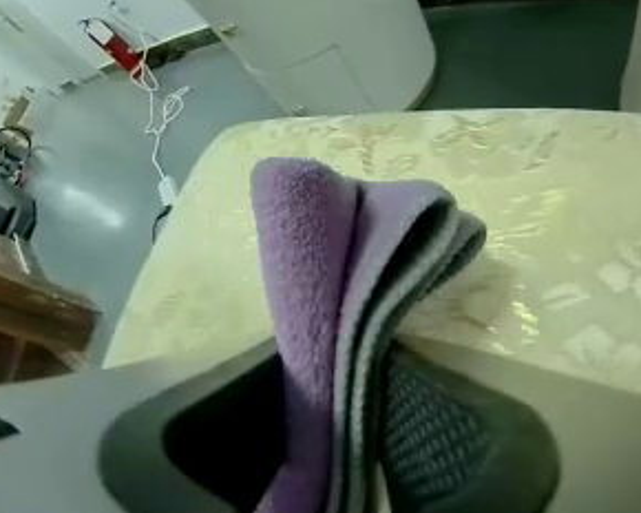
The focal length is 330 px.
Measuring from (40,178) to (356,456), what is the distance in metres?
3.031

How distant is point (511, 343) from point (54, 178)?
105.17 inches

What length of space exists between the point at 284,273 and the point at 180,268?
0.128m

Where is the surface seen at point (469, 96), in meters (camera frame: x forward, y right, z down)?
(0.609, 0.321, -0.325)

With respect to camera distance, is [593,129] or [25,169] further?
[25,169]

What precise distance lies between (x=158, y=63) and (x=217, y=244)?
201.3cm

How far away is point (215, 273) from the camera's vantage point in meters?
0.179

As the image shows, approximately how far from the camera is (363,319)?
9.6 centimetres

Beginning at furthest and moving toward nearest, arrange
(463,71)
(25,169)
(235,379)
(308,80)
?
(25,169)
(463,71)
(308,80)
(235,379)

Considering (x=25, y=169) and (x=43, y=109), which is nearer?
(x=25, y=169)

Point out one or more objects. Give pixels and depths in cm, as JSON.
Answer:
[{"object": "folded cloth", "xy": [323, 255], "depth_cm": 9.2}, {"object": "cushioned seat", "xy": [628, 233], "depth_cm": 9.0}]

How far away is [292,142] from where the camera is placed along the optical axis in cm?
18.5

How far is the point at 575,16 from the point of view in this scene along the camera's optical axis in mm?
507

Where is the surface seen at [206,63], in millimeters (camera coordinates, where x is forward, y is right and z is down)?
(1310, -539, -863)

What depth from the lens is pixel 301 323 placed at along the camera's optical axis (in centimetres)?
9.2

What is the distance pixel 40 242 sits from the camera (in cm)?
161.3

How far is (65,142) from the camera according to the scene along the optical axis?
2085 mm

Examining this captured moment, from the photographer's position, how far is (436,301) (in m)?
0.131
